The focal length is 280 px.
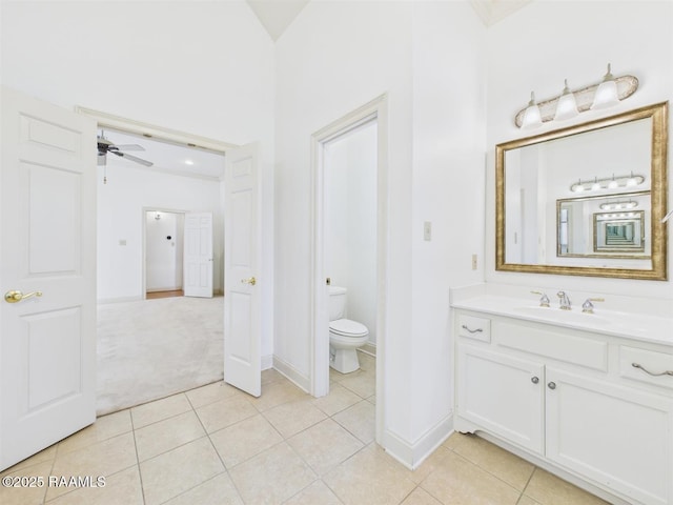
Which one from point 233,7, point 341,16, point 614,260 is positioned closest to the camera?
point 614,260

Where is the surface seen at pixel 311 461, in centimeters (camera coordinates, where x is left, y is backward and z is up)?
(14, -155, -117)

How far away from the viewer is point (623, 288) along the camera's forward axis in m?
1.59

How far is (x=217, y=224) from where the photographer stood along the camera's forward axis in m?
7.03

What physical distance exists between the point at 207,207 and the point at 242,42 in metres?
5.06

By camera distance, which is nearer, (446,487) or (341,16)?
(446,487)

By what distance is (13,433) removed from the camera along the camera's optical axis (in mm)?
1515

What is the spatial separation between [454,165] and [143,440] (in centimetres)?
263

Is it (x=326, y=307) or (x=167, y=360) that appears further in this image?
(x=167, y=360)

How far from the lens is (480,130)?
2.08 m

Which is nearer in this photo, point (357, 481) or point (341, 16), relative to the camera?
point (357, 481)

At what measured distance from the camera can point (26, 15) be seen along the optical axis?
171cm

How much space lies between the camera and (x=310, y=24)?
7.65 feet

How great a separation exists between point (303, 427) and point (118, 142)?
18.0 ft

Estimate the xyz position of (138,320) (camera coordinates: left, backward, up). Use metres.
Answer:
(3.15, -4.43, -1.08)

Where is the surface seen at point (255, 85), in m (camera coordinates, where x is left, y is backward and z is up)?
(0.79, -2.70, 1.62)

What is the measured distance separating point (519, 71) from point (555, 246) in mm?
1273

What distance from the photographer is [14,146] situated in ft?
4.99

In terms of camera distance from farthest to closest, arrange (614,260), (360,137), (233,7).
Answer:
(360,137) → (233,7) → (614,260)

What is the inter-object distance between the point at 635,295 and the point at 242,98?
3.24m

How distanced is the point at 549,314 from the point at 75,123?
3162mm

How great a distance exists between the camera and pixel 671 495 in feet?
3.75

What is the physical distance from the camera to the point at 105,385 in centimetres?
237
